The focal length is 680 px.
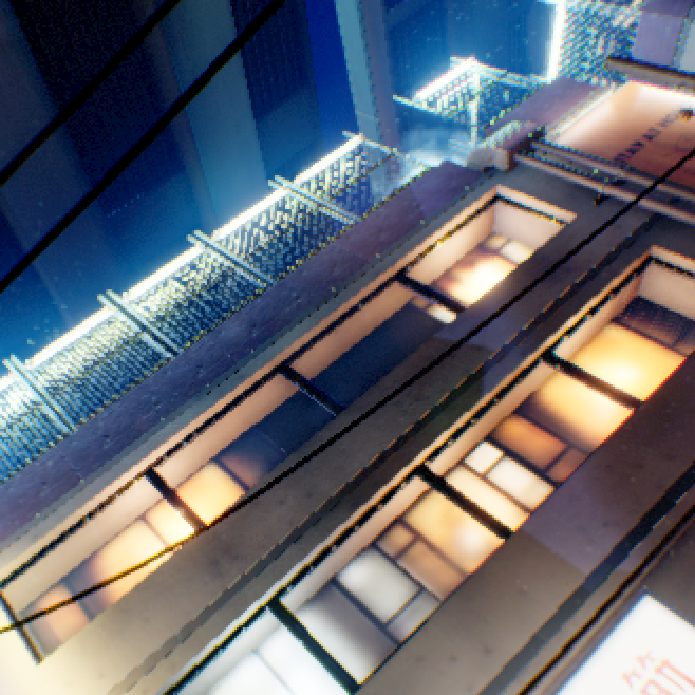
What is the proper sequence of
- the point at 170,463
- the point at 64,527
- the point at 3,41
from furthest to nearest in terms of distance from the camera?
the point at 3,41 > the point at 170,463 > the point at 64,527

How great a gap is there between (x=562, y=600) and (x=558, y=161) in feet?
28.9

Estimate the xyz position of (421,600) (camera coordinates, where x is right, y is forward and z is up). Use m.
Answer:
(0.98, 9.25, -3.50)

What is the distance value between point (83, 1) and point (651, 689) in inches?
866

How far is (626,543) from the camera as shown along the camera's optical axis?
8.56 metres

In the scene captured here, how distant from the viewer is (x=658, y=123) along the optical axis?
1409cm

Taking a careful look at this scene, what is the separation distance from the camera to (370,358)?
12.4 m

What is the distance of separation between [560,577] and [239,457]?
5242 mm

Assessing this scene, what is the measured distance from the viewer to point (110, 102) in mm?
22196

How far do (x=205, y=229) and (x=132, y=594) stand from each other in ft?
67.5

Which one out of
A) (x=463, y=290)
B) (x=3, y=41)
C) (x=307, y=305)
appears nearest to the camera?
(x=307, y=305)

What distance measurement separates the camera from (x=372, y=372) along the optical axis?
12.2m

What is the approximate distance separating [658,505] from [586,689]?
2485 mm

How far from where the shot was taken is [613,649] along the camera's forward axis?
26.0 feet

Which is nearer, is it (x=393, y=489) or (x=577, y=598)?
(x=577, y=598)

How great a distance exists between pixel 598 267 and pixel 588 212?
1442mm

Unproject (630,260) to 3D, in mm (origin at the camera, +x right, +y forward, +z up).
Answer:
(4450, 11919, 1323)

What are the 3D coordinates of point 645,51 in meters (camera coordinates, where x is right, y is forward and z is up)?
(6.78, 17.85, 6.81)

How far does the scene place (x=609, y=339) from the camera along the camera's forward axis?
12182 mm

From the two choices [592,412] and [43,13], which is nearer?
[592,412]

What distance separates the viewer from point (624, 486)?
9.10 metres

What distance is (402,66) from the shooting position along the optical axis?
3044 cm
